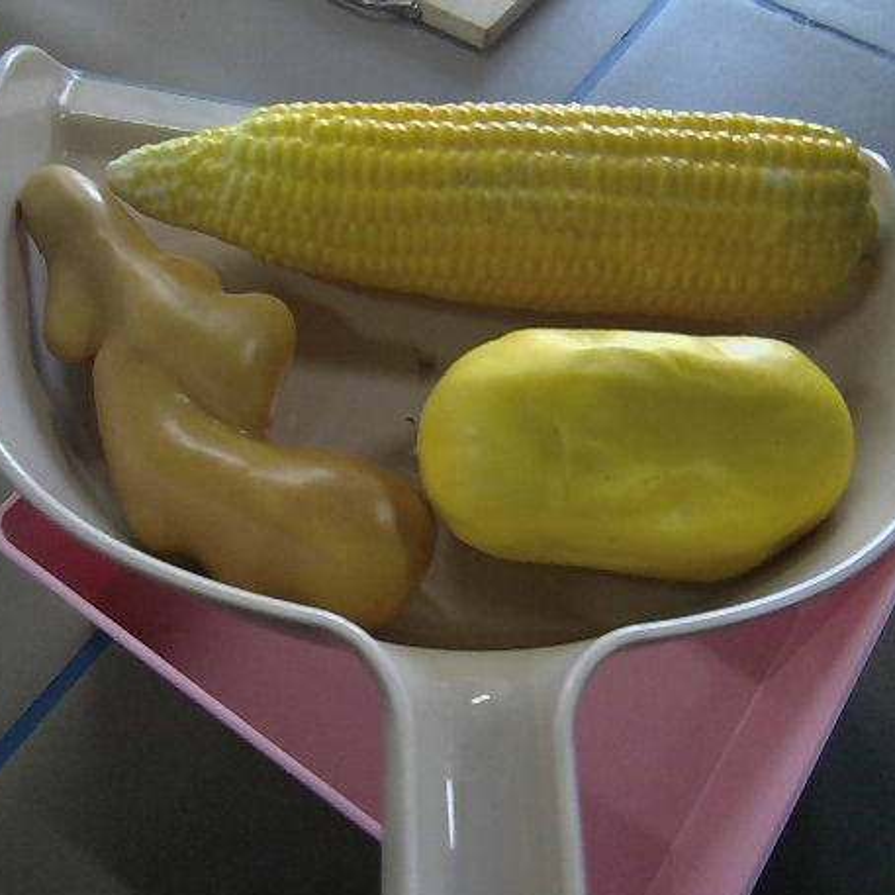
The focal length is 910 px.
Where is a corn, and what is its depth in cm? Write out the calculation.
Pixel: (533, 206)
Opposite edges: (115, 192), (876, 220)
Apparent size = sqrt((876 - 115)^2 + (220 - 192)^2) = 762 px
Real size ≈ 18.0 cm
Depth = focal length * real size / apparent size = 910 * 18.0 / 762 = 21.5 cm
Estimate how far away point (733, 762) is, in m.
0.423
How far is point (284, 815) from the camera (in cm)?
42.1
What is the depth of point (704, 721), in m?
0.438
